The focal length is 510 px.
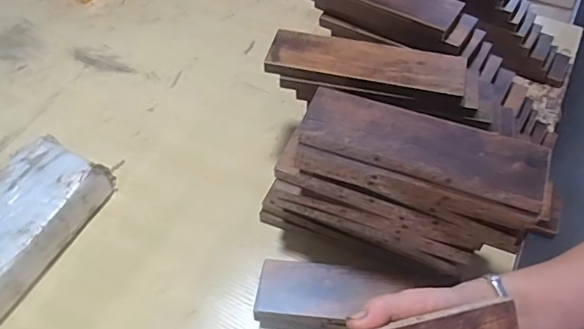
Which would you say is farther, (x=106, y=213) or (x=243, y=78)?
(x=243, y=78)

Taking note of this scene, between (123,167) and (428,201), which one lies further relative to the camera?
(123,167)

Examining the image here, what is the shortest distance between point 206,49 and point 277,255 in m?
0.385

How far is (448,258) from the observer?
0.534m

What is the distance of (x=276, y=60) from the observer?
1.859 ft

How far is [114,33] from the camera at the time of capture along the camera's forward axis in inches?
33.43

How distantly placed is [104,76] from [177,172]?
8.38 inches

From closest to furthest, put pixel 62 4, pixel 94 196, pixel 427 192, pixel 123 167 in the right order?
pixel 427 192 → pixel 94 196 → pixel 123 167 → pixel 62 4

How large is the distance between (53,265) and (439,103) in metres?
0.472

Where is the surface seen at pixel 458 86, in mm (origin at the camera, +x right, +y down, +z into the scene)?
(175, -82, 542)

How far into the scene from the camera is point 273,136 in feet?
2.362

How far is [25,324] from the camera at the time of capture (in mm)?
559

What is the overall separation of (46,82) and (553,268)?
2.338 feet

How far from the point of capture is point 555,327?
0.370 metres

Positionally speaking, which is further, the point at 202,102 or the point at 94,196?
the point at 202,102

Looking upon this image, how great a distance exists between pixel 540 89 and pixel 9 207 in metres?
0.735

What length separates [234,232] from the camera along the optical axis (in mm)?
631

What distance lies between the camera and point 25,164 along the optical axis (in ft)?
2.005

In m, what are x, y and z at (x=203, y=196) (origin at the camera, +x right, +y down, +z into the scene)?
(-0.114, 0.042, 0.662)

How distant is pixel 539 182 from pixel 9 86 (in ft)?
2.386

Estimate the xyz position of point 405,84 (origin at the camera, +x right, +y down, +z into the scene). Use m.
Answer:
(0.121, -0.086, 0.549)

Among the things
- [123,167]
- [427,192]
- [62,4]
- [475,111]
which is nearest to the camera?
[427,192]

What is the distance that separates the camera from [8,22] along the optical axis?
858 millimetres
